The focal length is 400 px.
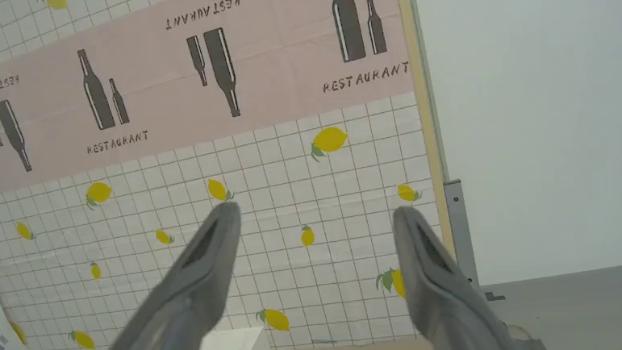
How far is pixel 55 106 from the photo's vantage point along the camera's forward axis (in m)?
0.947

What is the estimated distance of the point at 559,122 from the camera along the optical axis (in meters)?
0.924

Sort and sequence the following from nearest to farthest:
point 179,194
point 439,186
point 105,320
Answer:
point 439,186, point 179,194, point 105,320

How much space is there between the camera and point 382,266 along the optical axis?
0.883m

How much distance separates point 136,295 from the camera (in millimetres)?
1038

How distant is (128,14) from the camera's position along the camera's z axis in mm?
861

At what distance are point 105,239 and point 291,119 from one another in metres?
0.589

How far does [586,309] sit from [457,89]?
1.993ft

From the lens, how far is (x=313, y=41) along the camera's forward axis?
0.808 metres

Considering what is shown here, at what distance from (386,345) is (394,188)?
0.377 meters

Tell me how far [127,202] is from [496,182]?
909mm

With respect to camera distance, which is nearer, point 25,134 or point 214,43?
point 214,43

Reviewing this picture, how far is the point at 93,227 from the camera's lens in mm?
1011

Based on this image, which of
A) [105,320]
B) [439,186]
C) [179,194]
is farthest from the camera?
[105,320]

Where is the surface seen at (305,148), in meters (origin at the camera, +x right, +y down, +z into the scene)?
(-0.011, -0.056, 0.859)

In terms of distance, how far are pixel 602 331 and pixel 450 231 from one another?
1.363 feet

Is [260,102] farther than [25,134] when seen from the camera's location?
No

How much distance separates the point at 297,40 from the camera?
0.814m

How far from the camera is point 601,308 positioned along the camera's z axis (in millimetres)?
933

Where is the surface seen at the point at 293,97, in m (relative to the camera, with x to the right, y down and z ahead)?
(-0.036, -0.162, 0.841)

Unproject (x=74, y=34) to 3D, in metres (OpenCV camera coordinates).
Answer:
(-0.540, -0.322, 0.894)

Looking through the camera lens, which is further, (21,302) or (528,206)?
(21,302)

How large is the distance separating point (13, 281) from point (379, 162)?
109.6cm
